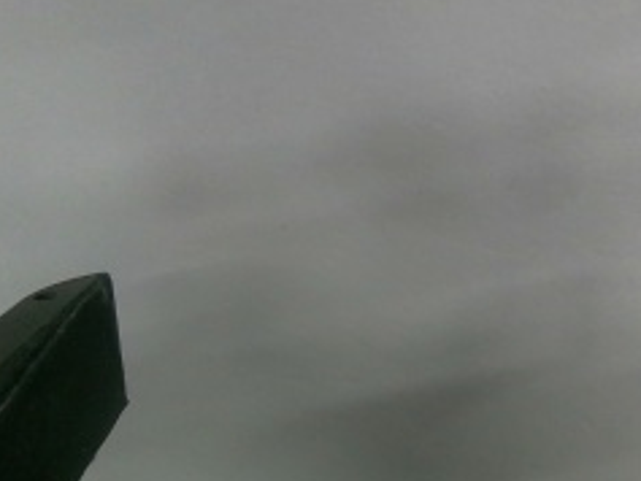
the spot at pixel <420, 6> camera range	14 centimetres
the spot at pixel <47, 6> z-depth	13 centimetres
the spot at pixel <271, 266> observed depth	15 centimetres
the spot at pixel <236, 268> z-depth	15 centimetres
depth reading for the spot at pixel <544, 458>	16 centimetres
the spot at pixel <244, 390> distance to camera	16 centimetres
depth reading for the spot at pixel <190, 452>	16 centimetres
